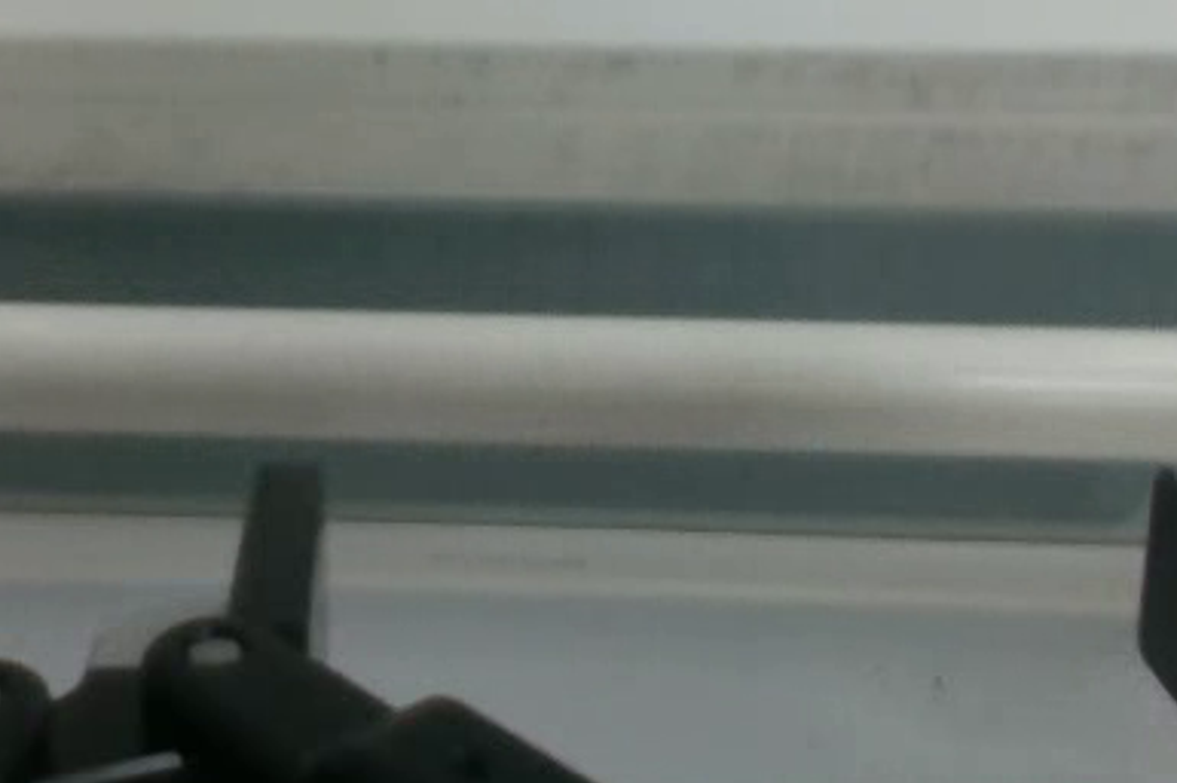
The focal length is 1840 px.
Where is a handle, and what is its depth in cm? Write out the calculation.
Position in the image: (417, 374)
Edge pixels: (429, 441), (432, 316)
Apparent span = √((432 − 429)² + (441 − 316)²) = 125 px
Actual span ≈ 2.2 cm
Distance = focal length × actual span / apparent span = 1840 × 2.2 / 125 = 32.4 cm
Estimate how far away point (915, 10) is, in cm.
31.2
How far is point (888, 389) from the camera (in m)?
0.30
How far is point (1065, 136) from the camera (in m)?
0.32
